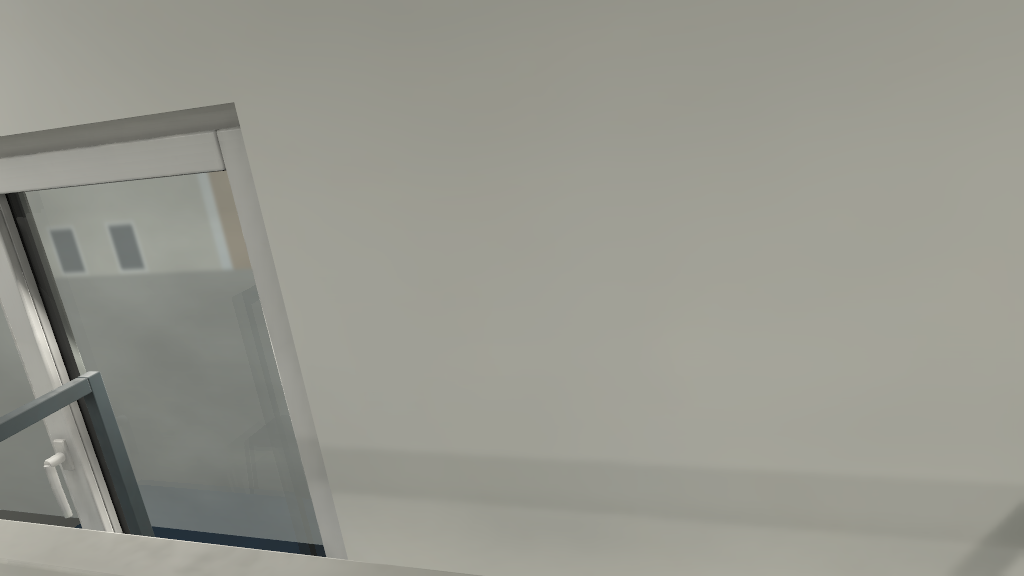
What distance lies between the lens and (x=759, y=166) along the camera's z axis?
0.872 metres

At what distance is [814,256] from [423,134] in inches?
19.70

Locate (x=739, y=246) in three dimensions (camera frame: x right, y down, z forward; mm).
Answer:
(267, -49, 909)

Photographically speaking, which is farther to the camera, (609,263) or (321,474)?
(321,474)

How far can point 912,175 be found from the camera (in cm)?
82.2

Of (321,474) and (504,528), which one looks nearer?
(504,528)

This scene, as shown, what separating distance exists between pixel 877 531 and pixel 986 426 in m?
0.190

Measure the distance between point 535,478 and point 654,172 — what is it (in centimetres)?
47.9

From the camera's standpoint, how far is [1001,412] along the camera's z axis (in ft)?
2.858

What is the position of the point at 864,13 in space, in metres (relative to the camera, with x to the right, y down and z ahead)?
(0.359, -0.279, 0.788)

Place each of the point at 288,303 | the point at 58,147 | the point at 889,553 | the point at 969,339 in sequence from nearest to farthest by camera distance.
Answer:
the point at 969,339, the point at 889,553, the point at 288,303, the point at 58,147

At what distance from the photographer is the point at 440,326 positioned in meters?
1.088

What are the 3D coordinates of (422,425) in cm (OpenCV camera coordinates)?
(-13.4, 20.5, 115.7)

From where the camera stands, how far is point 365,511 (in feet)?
4.118

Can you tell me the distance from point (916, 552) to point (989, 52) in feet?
1.950

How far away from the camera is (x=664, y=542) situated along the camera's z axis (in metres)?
1.081

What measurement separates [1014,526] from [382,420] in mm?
836

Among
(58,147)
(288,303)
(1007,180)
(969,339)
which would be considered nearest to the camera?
(1007,180)

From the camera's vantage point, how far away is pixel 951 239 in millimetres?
830

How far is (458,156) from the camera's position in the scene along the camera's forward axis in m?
0.992

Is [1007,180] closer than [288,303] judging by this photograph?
Yes

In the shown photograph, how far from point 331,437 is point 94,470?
0.696m

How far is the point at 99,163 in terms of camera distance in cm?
128.5
